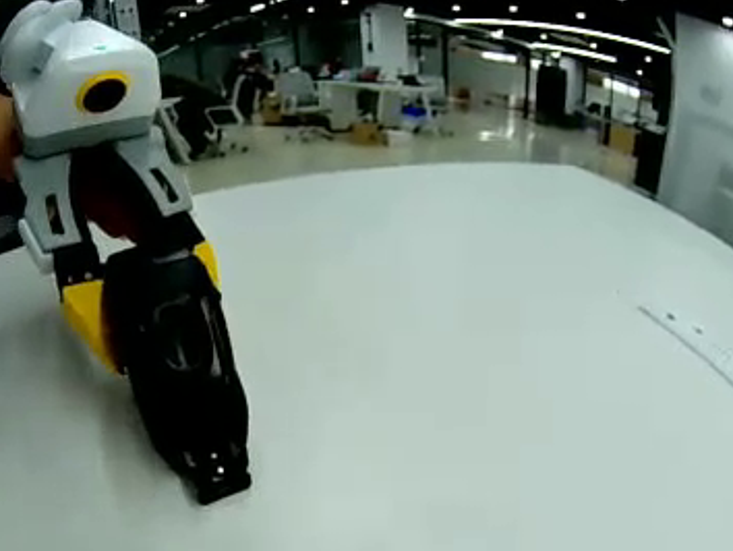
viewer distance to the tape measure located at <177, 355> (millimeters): 163
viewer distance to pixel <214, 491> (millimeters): 157
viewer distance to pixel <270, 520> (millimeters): 148
